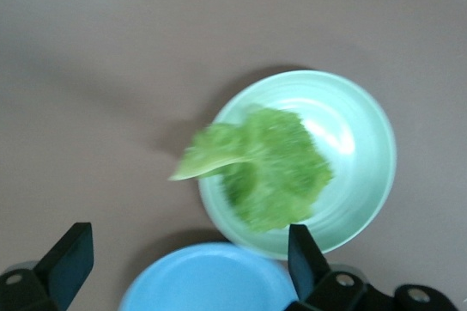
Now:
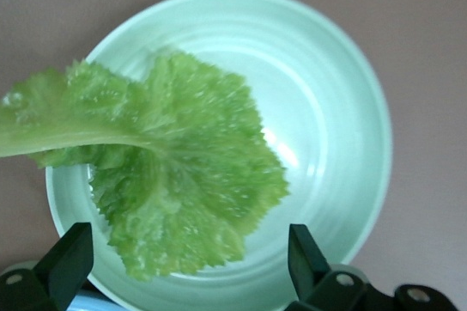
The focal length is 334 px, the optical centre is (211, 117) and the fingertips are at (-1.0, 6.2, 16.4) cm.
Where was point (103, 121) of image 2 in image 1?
[227, 151]
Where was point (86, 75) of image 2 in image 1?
[217, 130]
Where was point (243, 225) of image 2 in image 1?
[307, 198]
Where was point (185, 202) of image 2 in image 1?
[273, 189]
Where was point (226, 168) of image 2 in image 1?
[293, 167]
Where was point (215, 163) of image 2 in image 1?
[287, 165]
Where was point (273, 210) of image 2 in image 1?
[325, 188]
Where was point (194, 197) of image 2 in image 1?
[278, 185]
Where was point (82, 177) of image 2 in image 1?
[217, 180]
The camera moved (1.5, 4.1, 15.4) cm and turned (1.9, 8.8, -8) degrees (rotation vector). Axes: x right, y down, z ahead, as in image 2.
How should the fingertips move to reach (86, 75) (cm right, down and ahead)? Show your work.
In image 1: (217, 130)
Lens distortion: small
Without the rotation = (217, 130) rotated by (-1.9, -8.8, 8) degrees = (163, 138)
Disparity in x = 163 - 86 = 77 px
Pixels from centre = 163 - 211 = -48 px
Depth = (focal length × move right - pixels from centre × move ahead) / disparity = (334 × 1.5 - (-48) × 15.4) / 77 = (501 - (-739.2)) / 77 = 1240.2 / 77 = 16.1 cm
Right of the camera = (x - centre x) × depth / focal length = (86 - 211) × 16.1 / 334 = -6.0 cm
Down from the camera = (y - centre y) × depth / focal length = (75 - 117) × 16.1 / 334 = -2.0 cm
Offset = (right, down, depth) - fingertips = (-6.0, -2.0, 16.1) - (-1.0, 6.2, 16.4) = (-5.0, -8.2, -0.3) cm
Between the fingers? no
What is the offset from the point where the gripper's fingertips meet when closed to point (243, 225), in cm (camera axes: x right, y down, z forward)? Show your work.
In image 1: (307, 198)
Lens distortion: small
Without the rotation = (307, 198) rotated by (-1.9, -8.8, 8) degrees = (242, 216)
Disparity in y = 216 - 225 = -9 px, too small to triangulate
Depth by eye ≈ 19.3 cm
Right of the camera = (x - centre x) × depth / focal length = (243 - 211) × 19.3 / 334 = 1.8 cm
Down from the camera = (y - centre y) × depth / focal length = (225 - 117) × 19.3 / 334 = 6.2 cm
Offset = (right, down, depth) - fingertips = (1.8, 6.2, 19.3) - (-1.0, 6.2, 16.4) = (2.8, 0.0, 2.9) cm
Between the fingers? no
